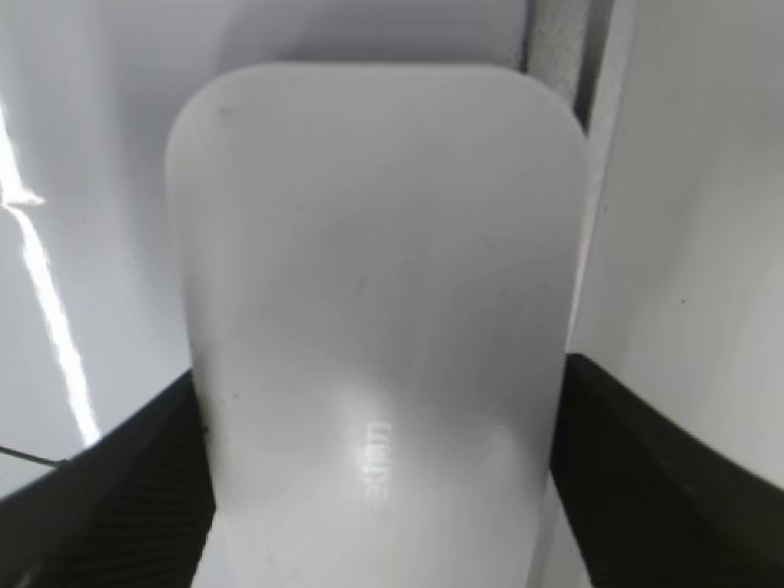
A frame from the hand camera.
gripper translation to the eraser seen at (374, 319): Left 0 cm, up 3 cm, back 2 cm
